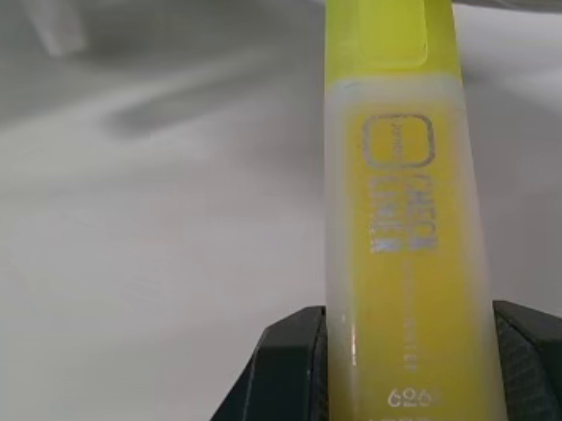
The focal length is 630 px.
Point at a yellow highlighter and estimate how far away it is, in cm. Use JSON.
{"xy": [404, 230], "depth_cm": 9.1}
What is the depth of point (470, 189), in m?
0.097
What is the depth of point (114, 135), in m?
0.192
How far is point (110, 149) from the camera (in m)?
0.188
